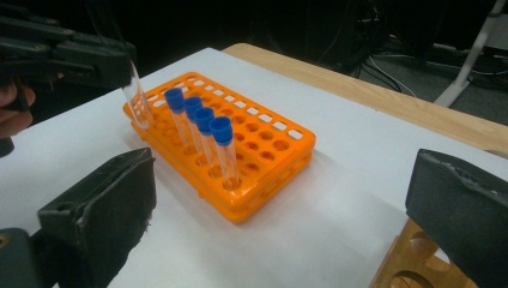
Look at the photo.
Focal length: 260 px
### For grasp planning: is the width of the orange rack at (273, 143) more than 0.07m? Return a boolean.
True

### Toward the blue-capped test tube at (221, 129), how far does the orange rack at (273, 143) need to go in each camera direction: left/right, up/down, forward/back? Use meters.
Left 0.046m / up 0.010m / back 0.079m

